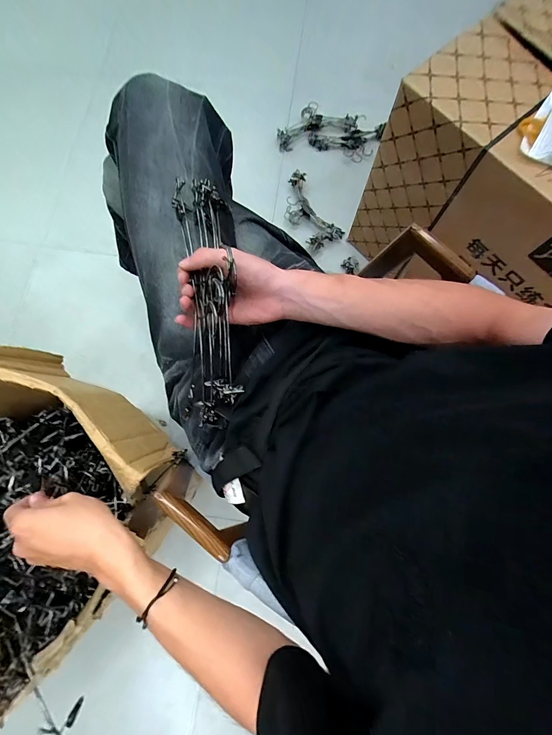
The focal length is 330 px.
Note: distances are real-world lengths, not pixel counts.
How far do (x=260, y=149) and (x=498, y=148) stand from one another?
858 millimetres

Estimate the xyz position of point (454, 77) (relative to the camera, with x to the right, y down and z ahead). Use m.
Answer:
(0.353, -0.576, 0.652)

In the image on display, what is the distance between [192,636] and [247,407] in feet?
0.764

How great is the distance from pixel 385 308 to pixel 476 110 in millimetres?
556

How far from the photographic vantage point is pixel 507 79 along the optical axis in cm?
65.5

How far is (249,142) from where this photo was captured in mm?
1211

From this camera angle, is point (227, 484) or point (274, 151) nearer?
point (227, 484)

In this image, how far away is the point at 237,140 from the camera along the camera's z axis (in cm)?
124.6

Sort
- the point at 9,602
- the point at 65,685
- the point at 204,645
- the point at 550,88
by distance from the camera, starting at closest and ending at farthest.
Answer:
the point at 204,645, the point at 9,602, the point at 550,88, the point at 65,685

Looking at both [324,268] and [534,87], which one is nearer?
[534,87]

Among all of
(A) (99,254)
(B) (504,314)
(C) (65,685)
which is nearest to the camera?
(B) (504,314)

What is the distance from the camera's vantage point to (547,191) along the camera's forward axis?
60.8 cm

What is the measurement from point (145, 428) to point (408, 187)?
78.9 centimetres

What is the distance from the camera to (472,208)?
2.384ft

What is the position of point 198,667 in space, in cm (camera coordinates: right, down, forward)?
(-7.4, 28.8, 31.7)

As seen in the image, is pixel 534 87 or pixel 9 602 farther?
pixel 534 87

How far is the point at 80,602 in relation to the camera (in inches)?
17.67

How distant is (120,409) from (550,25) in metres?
1.152

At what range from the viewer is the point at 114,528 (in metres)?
0.355

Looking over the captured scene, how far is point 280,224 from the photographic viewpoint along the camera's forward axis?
3.653ft

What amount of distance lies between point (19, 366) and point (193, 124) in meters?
0.437

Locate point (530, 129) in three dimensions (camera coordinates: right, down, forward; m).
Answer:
(0.474, -0.444, 0.614)

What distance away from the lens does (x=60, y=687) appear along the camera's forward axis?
0.843 metres
